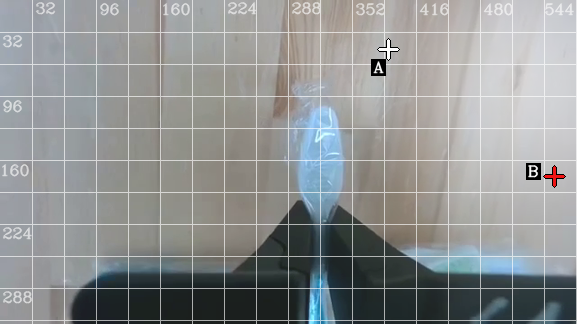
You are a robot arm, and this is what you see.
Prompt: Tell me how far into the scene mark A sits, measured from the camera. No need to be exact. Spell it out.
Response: Twelve centimetres.

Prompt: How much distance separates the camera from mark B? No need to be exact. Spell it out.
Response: Thirteen centimetres.

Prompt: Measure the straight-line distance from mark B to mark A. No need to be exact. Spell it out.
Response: Ten centimetres.

